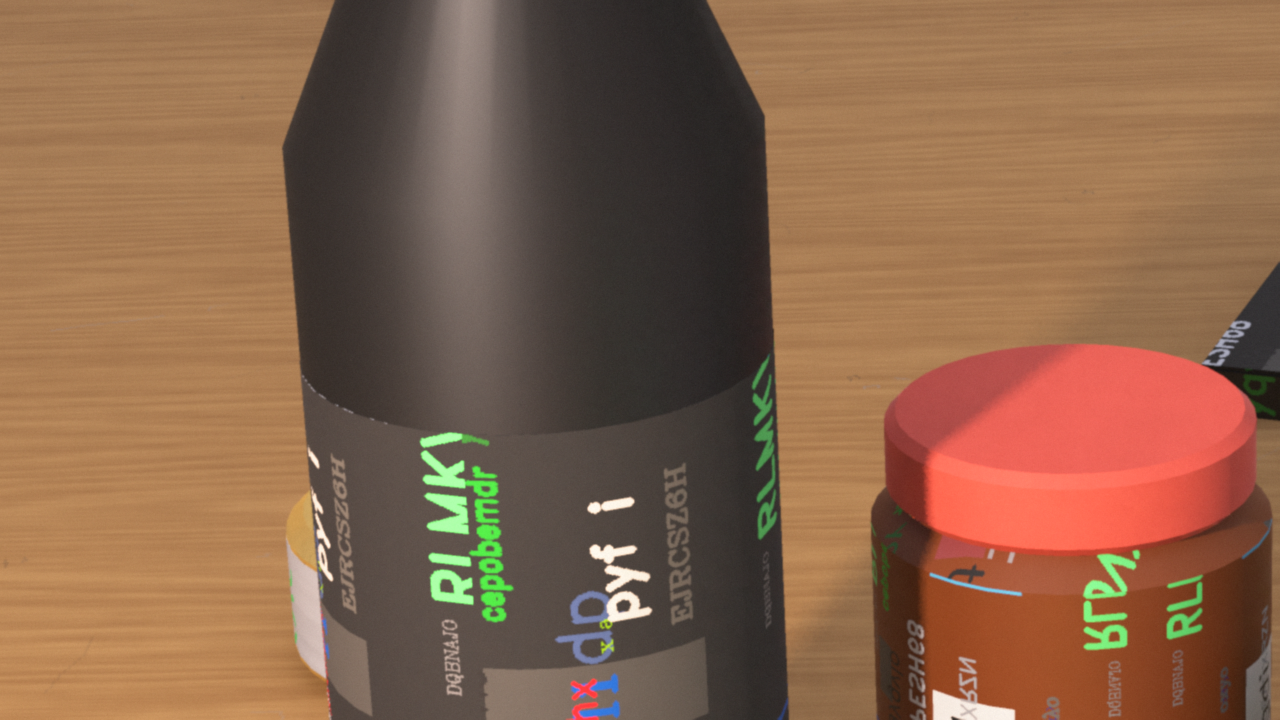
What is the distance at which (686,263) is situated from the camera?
61.8 centimetres

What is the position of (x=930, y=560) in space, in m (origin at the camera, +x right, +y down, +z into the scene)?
(0.050, 0.034, 0.698)

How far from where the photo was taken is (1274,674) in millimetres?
870

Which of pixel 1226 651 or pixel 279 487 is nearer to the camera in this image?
pixel 1226 651

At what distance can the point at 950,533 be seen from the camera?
2.279 ft

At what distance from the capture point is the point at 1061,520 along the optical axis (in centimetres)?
68.4

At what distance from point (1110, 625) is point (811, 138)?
0.553 metres

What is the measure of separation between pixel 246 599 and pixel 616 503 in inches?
12.67

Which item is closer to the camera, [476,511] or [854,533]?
[476,511]

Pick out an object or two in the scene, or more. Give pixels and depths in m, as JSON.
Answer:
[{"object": "jar", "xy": [1072, 542], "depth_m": 0.685}]

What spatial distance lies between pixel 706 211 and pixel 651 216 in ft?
0.036

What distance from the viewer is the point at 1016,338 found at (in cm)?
106.4

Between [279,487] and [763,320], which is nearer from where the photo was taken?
[763,320]

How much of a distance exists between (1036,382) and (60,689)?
0.269 meters

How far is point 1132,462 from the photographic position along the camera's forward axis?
68.6cm

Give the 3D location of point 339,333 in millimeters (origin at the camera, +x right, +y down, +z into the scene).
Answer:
(-46, -4, 627)

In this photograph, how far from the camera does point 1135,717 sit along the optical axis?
694mm

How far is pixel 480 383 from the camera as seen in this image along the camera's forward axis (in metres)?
0.616
